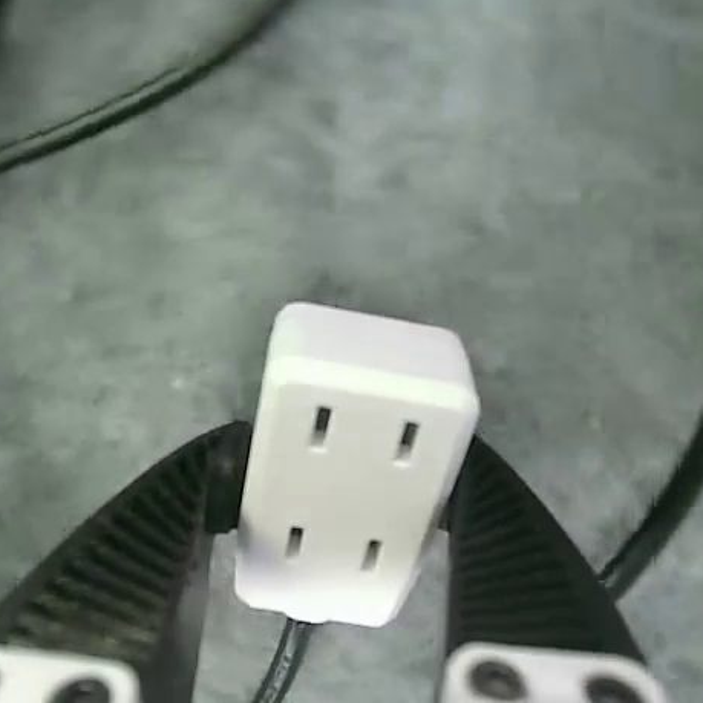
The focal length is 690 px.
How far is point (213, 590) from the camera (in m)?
0.151
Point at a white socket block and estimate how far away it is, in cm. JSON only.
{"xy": [366, 412], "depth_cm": 10.2}
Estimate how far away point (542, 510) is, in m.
0.103
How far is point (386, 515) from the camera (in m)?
0.111
